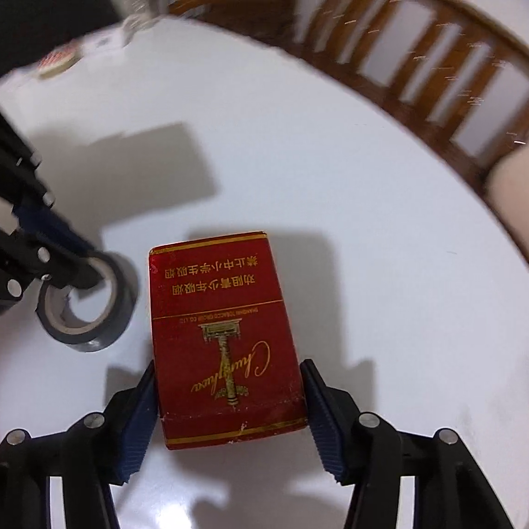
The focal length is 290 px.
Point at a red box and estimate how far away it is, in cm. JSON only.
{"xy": [229, 382], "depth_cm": 9.9}
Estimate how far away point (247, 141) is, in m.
0.216
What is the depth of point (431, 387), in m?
0.144
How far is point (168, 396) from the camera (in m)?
0.097
